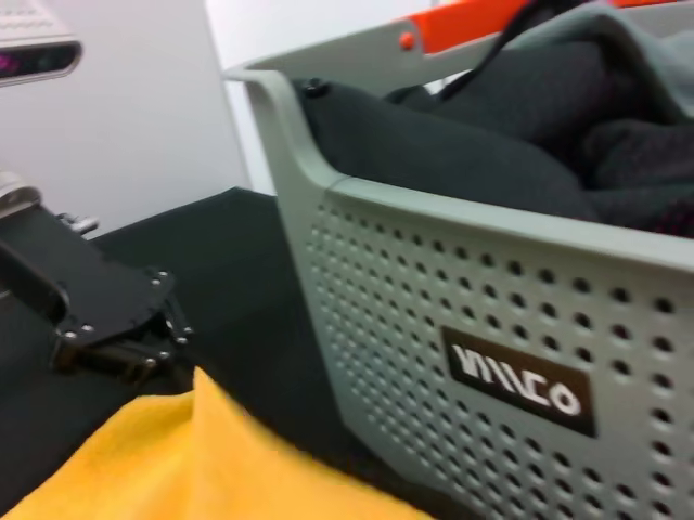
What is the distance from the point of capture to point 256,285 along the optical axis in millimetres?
597

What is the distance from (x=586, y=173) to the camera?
237mm

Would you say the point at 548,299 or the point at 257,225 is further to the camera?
the point at 257,225

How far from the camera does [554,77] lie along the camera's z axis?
9.69 inches

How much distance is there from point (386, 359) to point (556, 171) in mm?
114

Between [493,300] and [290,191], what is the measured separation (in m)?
0.12

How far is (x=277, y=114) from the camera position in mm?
246

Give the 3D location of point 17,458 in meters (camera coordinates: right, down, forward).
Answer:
(-0.203, 0.119, 0.399)

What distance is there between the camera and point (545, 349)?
7.26 inches

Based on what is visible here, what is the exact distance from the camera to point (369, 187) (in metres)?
0.22

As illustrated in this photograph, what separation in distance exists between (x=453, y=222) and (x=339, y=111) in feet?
0.28

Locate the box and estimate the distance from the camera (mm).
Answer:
(488, 324), 201 mm

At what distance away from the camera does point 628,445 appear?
176 mm

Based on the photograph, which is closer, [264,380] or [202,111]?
[264,380]

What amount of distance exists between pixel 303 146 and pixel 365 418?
0.477ft

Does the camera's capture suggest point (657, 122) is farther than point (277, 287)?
No

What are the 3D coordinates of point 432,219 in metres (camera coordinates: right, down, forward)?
(0.023, -0.012, 0.192)

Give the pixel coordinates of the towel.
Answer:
(164, 456)

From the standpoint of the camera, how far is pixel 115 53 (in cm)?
75.7
